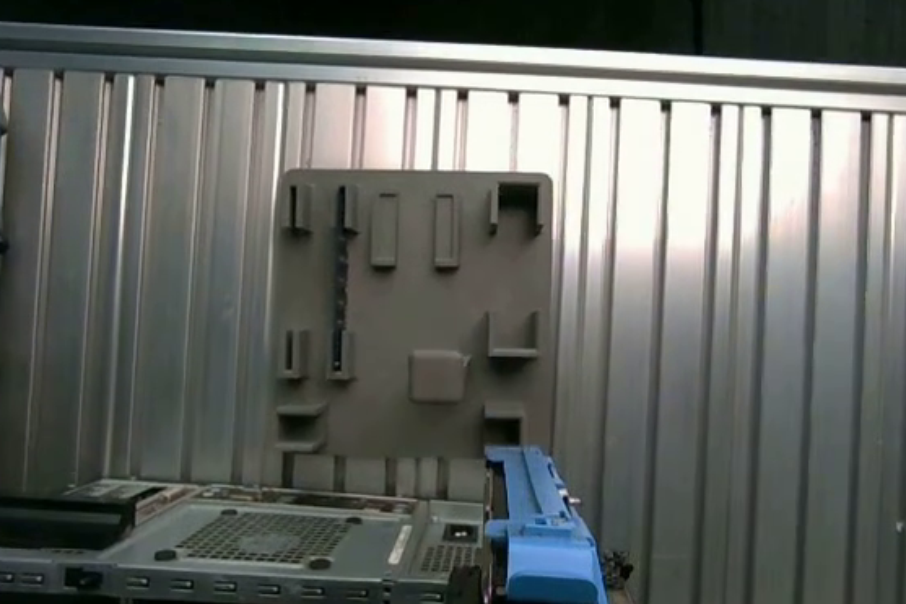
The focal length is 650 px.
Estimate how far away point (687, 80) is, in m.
0.500
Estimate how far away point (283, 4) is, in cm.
128.7
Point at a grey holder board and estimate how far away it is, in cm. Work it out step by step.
Pixel: (410, 275)
Edge pixels: (413, 173), (413, 456)
Apparent size = 456 - 173 = 283 px
Real size ≈ 21.3 cm
Distance = focal length * real size / apparent size = 650 * 21.3 / 283 = 48.9 cm
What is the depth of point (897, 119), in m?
0.498
